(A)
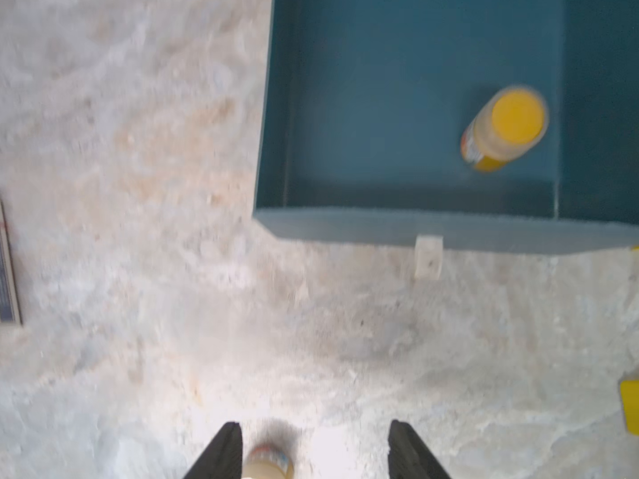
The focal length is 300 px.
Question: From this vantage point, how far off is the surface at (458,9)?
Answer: 219 millimetres.

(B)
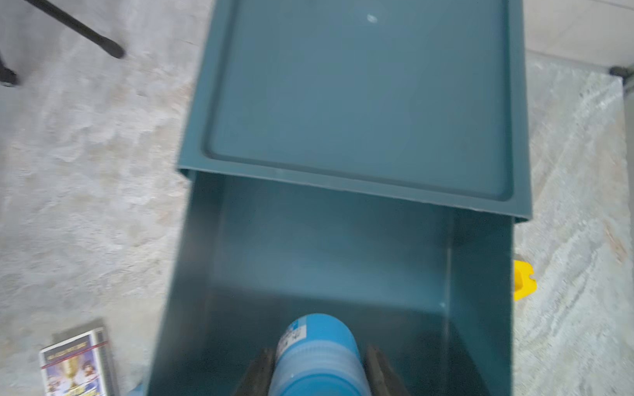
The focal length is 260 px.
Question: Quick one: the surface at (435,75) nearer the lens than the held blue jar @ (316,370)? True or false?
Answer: False.

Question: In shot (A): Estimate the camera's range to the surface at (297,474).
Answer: 180 millimetres.

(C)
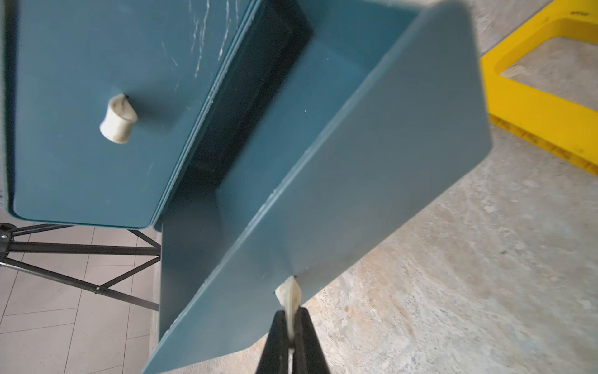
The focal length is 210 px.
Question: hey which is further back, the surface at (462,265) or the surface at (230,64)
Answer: The surface at (462,265).

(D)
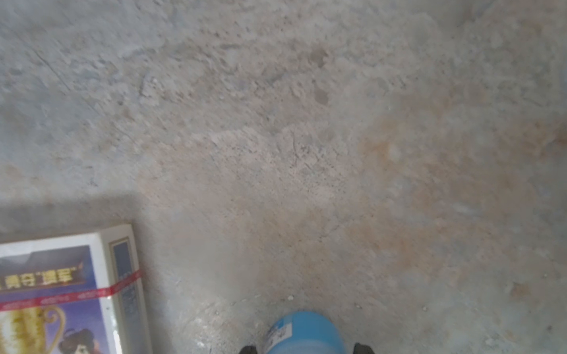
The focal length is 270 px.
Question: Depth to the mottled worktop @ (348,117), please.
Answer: 105 millimetres.

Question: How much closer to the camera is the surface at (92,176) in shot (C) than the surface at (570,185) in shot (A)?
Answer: 63 millimetres.

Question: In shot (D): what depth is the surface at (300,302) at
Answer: 105 millimetres.

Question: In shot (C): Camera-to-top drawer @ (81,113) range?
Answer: 100 millimetres.

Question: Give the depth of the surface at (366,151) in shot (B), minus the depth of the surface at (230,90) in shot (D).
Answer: 39 millimetres.

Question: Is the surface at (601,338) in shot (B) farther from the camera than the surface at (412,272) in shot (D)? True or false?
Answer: True.

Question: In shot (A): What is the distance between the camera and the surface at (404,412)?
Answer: 183 millimetres.

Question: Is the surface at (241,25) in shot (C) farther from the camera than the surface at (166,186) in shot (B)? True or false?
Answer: False.

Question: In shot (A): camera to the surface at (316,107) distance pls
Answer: 217 millimetres.

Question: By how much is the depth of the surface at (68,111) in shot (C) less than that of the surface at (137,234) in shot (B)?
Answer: 252 millimetres.

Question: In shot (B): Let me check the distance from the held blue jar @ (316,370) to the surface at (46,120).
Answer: 522 millimetres.

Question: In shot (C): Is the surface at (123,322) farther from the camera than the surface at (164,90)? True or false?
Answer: True.

